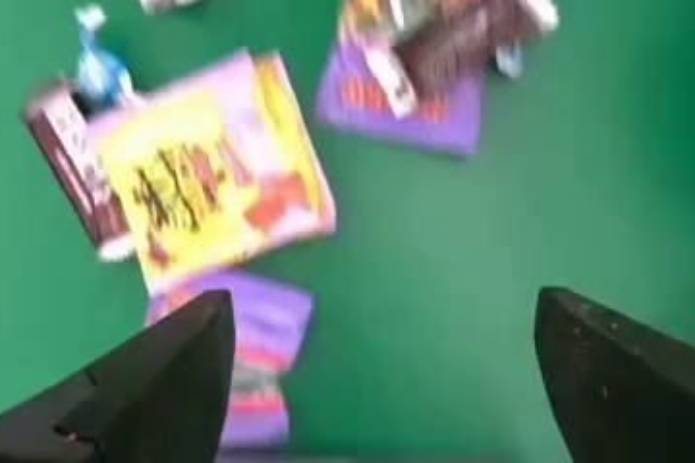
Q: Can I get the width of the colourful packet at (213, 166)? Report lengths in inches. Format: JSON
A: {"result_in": 3.3}
